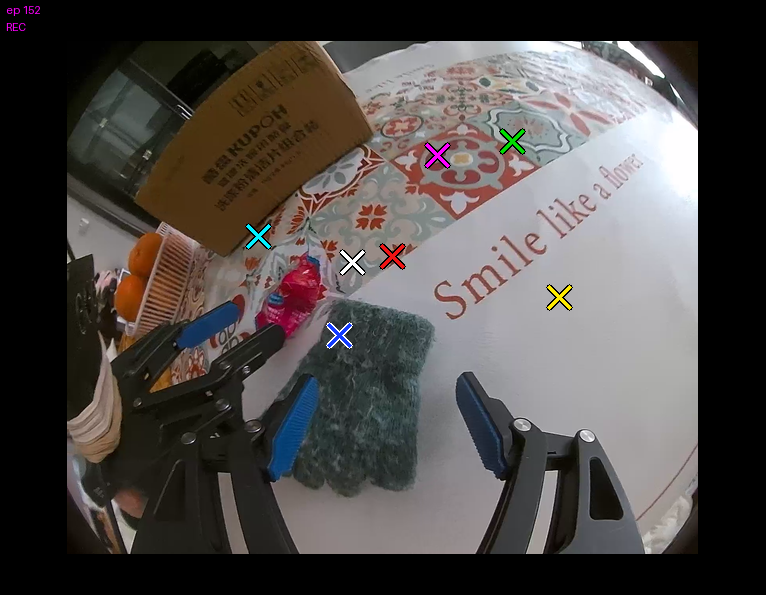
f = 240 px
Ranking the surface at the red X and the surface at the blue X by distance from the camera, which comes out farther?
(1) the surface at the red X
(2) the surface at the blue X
1
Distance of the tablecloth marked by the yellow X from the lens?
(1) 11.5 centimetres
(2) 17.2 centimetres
1
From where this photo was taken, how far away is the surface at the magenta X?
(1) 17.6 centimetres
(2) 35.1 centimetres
1
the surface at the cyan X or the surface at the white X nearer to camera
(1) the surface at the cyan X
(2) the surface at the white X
2
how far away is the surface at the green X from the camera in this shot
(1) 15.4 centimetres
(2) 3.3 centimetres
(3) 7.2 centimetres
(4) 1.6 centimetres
1
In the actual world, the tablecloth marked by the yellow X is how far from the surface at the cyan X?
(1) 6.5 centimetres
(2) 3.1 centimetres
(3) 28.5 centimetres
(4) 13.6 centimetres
3
